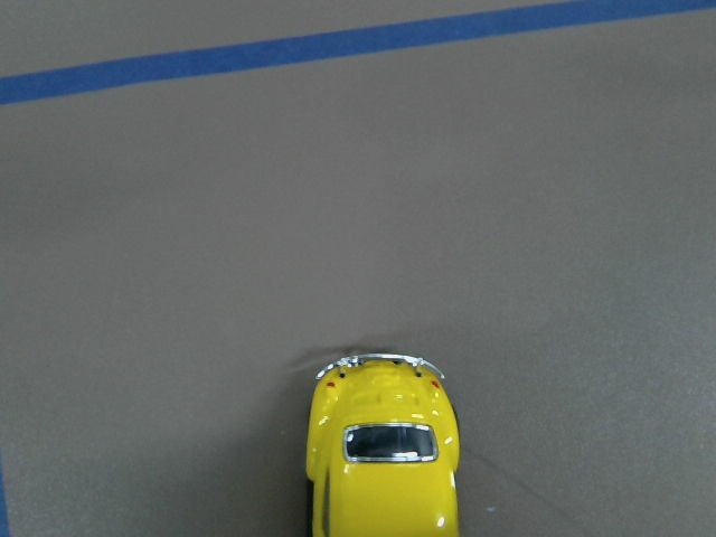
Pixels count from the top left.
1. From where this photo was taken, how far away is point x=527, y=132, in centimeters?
19.5
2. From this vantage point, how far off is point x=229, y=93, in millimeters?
191
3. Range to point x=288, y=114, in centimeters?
19.1
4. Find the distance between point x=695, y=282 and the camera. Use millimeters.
193
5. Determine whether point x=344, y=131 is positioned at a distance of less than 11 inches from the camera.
Yep
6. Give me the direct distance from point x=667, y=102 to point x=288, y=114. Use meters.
0.147
